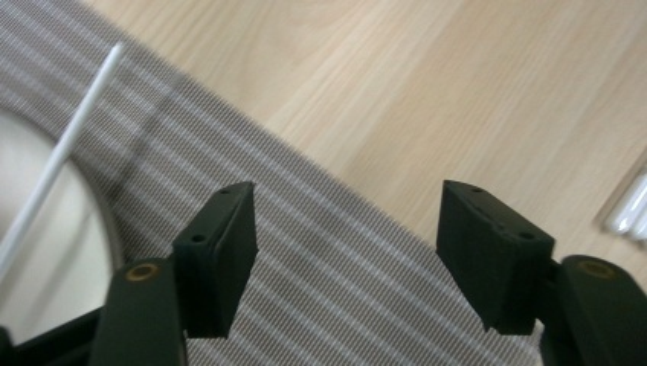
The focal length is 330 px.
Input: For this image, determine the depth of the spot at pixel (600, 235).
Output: 6.2 inches
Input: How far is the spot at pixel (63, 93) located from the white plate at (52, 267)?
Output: 3.6 inches
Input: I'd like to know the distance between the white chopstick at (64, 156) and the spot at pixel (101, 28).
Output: 3.1 inches
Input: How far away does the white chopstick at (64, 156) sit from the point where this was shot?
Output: 5.8 inches
